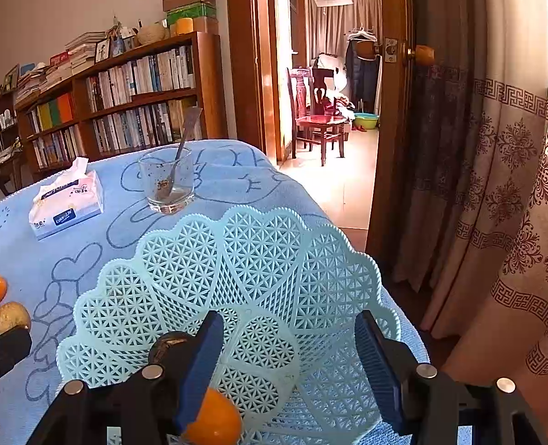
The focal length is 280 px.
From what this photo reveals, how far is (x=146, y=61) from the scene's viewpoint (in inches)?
43.46

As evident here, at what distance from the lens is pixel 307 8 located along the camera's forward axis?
351.7 centimetres

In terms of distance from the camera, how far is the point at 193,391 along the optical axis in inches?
2.91

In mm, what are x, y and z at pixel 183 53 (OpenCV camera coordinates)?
(-408, -767, 1063)

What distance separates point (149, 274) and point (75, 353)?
3.65 inches

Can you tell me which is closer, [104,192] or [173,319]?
[173,319]

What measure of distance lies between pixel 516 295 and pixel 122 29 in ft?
5.911

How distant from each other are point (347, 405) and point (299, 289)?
9.8cm

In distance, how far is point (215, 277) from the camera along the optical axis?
0.748ft

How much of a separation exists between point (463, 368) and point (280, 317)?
72.1 cm

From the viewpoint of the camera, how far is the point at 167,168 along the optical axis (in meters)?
0.326

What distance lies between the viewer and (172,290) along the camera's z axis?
22.0 cm

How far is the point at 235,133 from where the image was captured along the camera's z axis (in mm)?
1397

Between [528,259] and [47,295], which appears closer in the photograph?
[47,295]

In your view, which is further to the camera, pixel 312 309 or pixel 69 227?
pixel 69 227

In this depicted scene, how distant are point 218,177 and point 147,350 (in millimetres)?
288

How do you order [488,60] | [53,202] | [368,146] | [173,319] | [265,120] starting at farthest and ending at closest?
1. [368,146]
2. [265,120]
3. [488,60]
4. [53,202]
5. [173,319]

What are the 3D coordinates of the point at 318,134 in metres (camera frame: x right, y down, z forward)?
(0.453, -0.930, 2.842)

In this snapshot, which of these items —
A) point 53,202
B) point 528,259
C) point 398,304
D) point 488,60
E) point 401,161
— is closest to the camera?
point 53,202

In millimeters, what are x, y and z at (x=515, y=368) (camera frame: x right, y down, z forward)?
(607, 353, 440)

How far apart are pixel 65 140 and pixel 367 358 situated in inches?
79.94

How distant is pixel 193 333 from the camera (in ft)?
0.651

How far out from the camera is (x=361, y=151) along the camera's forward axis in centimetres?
300.2
